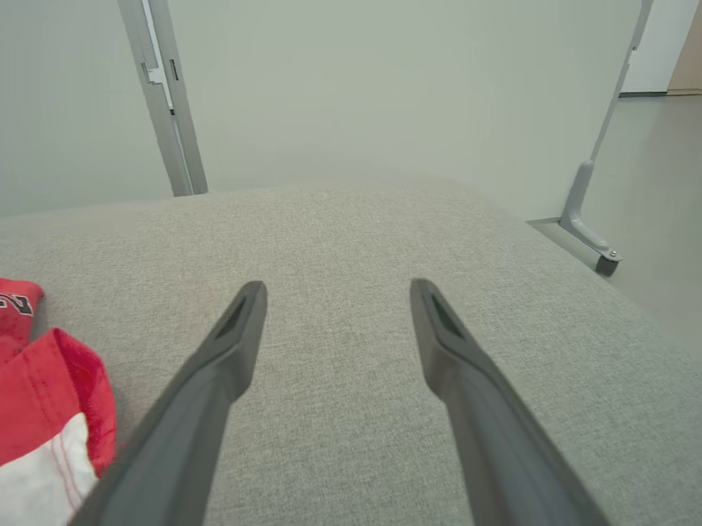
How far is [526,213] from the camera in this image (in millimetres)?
1036

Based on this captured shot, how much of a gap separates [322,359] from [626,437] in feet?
0.592

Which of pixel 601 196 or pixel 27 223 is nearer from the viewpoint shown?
pixel 27 223

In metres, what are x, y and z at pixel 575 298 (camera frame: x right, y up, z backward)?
(0.182, -0.029, -0.304)

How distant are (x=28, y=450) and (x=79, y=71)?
69.9 cm

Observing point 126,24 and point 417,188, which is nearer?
point 417,188

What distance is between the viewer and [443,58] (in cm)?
75.1

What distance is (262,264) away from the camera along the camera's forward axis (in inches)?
12.31

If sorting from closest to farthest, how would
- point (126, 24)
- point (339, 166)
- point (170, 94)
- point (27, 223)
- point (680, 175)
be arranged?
point (27, 223)
point (126, 24)
point (170, 94)
point (339, 166)
point (680, 175)

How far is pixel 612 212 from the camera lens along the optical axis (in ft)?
4.125

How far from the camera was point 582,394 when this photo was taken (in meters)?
0.229

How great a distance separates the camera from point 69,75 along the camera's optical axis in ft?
1.910

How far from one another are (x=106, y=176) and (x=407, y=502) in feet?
2.602

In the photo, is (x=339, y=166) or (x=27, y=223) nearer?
(x=27, y=223)

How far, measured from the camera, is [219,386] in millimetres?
73

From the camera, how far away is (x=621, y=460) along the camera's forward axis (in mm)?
199

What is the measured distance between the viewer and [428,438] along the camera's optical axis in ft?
0.656

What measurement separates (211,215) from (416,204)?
0.240 m

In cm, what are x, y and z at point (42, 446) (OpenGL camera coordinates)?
(-14.0, -8.3, -14.7)

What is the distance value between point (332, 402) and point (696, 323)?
99.1 centimetres

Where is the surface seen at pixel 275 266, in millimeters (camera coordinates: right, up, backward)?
(-67, -3, -312)

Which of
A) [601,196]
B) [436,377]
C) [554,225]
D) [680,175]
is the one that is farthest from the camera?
[680,175]

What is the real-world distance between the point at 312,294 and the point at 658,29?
3.755 metres
